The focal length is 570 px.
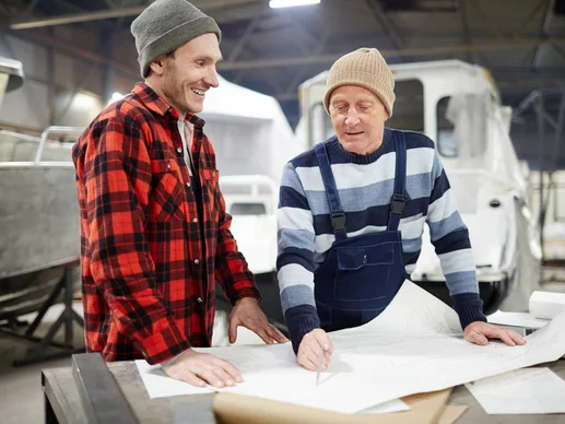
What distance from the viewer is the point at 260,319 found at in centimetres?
137

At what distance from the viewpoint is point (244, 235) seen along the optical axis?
4.15 metres

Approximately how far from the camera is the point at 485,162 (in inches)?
152

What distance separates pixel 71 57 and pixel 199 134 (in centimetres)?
1140

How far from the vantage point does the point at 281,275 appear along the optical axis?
127cm

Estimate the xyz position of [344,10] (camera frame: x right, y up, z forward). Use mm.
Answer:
(1089, 3522, 9977)

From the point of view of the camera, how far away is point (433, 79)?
396 centimetres

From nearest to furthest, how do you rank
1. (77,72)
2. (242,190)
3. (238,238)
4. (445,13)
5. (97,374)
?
(97,374), (238,238), (242,190), (445,13), (77,72)

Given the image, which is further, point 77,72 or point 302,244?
point 77,72

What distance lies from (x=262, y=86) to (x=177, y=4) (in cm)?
1422

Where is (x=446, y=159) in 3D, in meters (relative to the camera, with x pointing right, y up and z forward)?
(1.16, 0.37, 4.02)

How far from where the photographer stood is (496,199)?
354cm

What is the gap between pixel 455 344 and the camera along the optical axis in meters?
1.24

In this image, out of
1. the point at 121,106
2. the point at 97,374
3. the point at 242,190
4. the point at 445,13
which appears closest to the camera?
the point at 97,374

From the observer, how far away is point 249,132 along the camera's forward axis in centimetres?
541

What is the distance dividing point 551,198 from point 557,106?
673cm

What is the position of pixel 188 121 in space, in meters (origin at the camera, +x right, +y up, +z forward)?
(-0.23, 0.22, 1.41)

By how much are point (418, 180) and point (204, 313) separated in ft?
2.00

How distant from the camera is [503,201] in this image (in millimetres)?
3553

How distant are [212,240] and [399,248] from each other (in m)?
0.46

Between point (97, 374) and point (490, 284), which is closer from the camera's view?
point (97, 374)

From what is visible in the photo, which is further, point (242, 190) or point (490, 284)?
point (242, 190)

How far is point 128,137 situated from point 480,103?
3.23 metres
